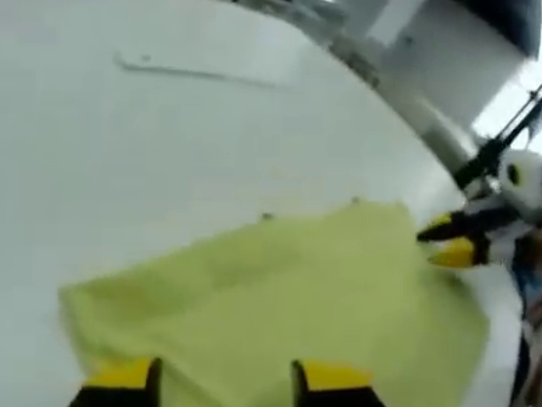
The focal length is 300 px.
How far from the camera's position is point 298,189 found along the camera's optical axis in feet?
0.837

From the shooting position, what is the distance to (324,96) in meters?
0.490

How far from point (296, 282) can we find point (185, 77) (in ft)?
0.819

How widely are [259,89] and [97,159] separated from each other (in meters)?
0.249

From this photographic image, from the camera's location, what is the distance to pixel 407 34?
13.212 ft

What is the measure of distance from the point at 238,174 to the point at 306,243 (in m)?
0.074

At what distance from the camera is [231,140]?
0.831ft

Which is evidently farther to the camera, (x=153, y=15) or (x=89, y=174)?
(x=153, y=15)

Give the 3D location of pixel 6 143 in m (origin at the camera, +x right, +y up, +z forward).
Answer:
(-0.172, 0.047, 0.135)

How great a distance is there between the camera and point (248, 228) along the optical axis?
189 millimetres

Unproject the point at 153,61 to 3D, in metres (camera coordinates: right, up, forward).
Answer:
(-0.126, 0.166, 0.291)

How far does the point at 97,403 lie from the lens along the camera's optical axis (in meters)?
0.060

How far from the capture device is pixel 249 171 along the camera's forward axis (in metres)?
0.237

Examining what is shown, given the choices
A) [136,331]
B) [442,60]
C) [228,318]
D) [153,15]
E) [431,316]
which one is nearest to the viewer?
[136,331]

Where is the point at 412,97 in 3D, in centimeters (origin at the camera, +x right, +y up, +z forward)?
(238.2, 178.0, 430.5)

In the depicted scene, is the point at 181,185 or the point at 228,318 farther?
the point at 181,185

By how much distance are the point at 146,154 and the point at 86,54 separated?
17.7cm

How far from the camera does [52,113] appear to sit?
0.565ft

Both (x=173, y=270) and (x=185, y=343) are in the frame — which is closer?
(x=185, y=343)

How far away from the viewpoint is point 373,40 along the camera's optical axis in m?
3.311

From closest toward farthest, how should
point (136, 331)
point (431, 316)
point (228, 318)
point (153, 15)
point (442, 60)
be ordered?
point (136, 331) < point (228, 318) < point (431, 316) < point (153, 15) < point (442, 60)

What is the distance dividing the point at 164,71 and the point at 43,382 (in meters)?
0.304

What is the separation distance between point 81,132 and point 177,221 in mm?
100
